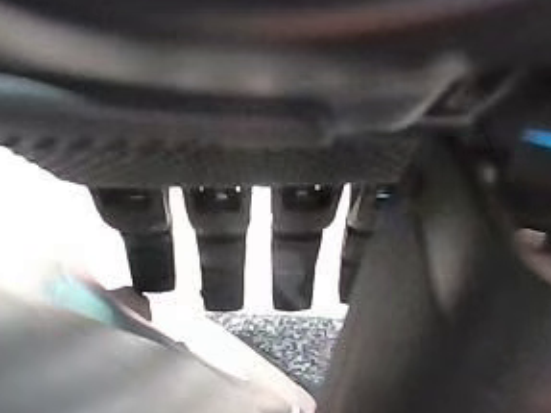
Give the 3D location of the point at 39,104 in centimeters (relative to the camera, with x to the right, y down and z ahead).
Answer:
(-2.4, -1.0, 6.3)

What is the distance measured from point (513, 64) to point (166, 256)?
116 mm

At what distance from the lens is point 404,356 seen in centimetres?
6.3

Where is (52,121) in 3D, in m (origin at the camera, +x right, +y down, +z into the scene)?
(-0.024, -0.009, 0.066)

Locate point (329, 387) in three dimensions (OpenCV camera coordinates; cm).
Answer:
(0.8, 2.5, 7.9)

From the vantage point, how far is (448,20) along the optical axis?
0.054 metres

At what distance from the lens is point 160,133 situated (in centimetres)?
7.0

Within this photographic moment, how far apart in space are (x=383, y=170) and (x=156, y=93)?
3.5 centimetres

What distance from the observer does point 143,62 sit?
2.31 inches

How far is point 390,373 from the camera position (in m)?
0.064

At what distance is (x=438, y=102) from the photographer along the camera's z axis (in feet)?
0.202

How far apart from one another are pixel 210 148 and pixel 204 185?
1.4cm

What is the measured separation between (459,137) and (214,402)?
0.071 meters

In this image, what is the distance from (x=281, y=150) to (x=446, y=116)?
0.079ft

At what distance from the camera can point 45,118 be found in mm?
66

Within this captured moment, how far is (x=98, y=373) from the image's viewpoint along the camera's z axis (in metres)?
0.077

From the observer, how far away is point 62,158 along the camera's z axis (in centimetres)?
8.1

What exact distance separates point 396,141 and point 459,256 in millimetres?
20
